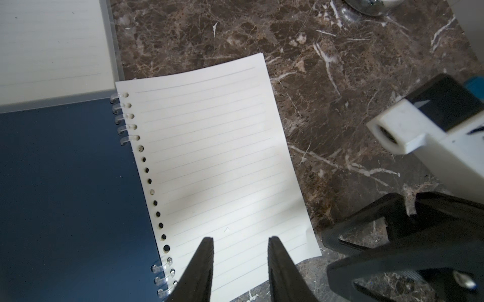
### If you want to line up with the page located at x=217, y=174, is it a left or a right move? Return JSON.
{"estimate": "left"}

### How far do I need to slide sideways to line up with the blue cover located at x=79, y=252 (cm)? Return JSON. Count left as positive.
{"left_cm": 13.3}

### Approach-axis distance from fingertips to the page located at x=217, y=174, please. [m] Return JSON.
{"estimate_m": 0.080}

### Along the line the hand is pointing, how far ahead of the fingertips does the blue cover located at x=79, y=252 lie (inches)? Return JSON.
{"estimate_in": 1.1}

